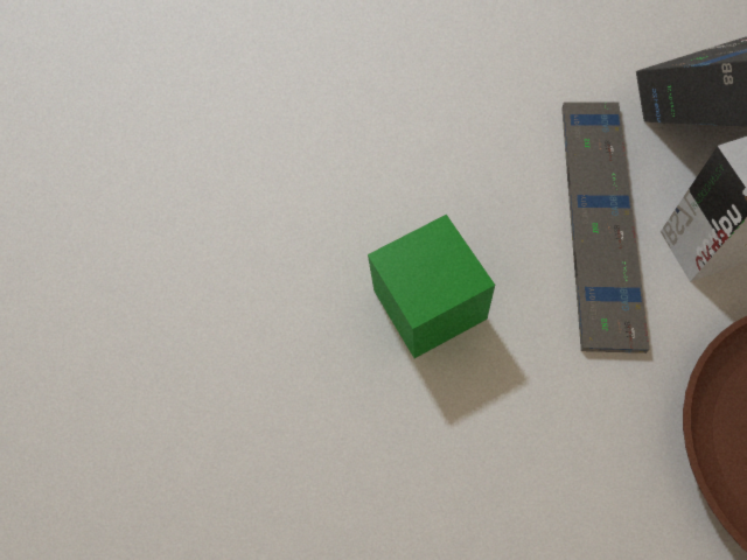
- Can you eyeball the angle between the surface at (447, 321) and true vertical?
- 0 degrees.
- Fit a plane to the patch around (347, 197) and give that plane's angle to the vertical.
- 90 degrees.
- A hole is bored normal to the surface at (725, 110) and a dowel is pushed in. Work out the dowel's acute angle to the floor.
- 0 degrees.
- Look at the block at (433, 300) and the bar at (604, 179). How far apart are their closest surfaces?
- 4.8 cm.
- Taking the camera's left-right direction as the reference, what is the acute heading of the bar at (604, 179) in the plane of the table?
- 87 degrees.
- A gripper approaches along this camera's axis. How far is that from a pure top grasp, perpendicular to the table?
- 25 degrees.
